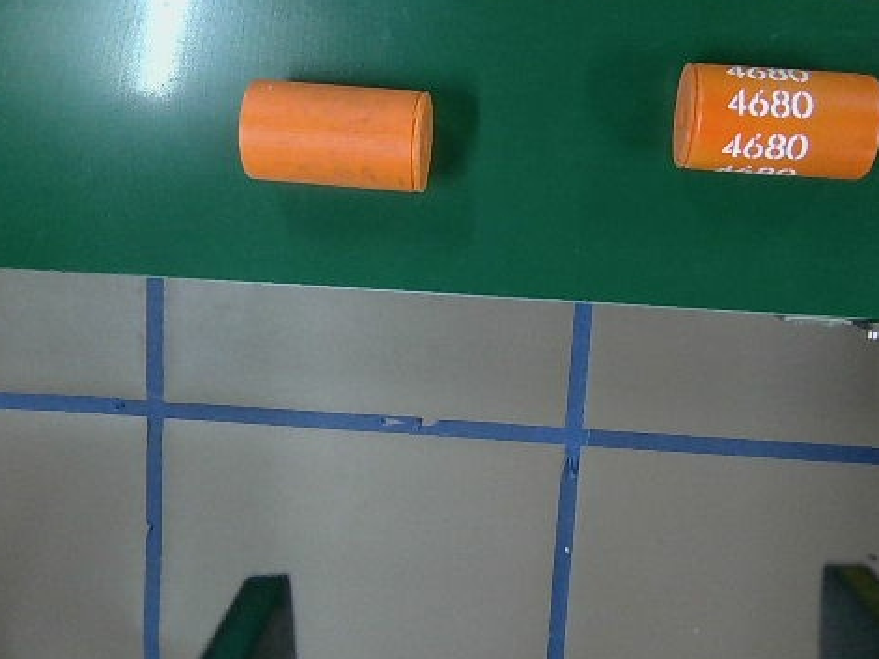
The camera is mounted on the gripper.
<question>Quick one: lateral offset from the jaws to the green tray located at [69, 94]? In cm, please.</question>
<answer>left: 21.4 cm</answer>
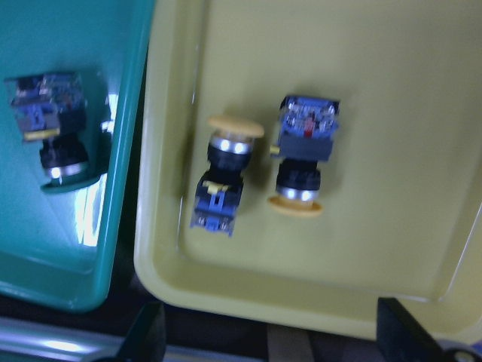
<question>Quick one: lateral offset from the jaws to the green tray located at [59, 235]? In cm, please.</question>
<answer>left: 15.8 cm</answer>
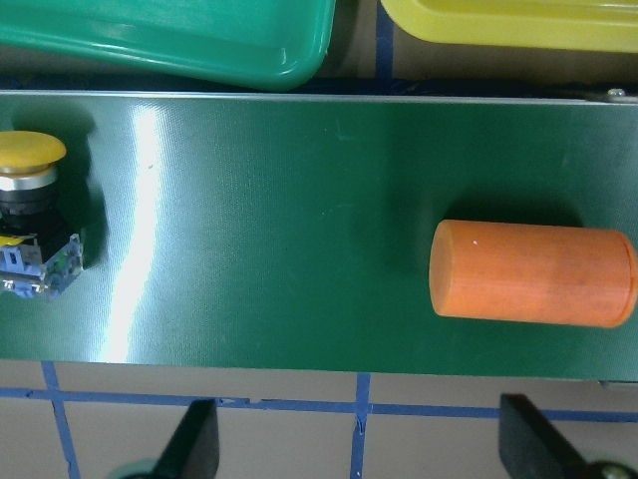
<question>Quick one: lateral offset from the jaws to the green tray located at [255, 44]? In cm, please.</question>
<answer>left: 5.0 cm</answer>
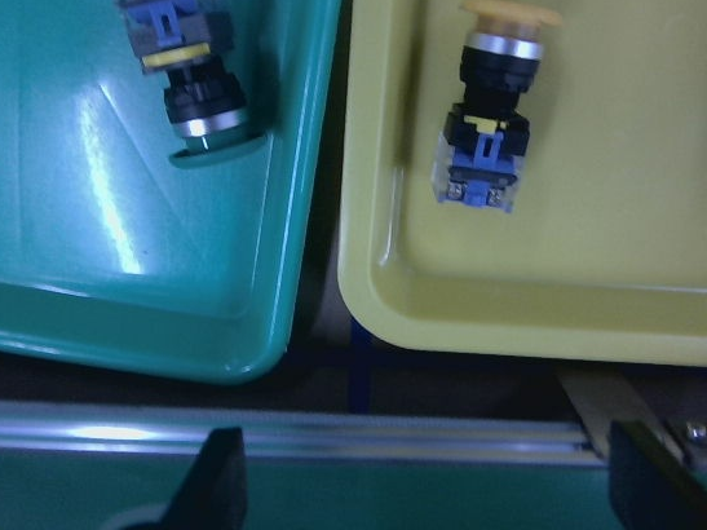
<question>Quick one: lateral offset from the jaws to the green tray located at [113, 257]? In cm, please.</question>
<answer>left: 13.2 cm</answer>
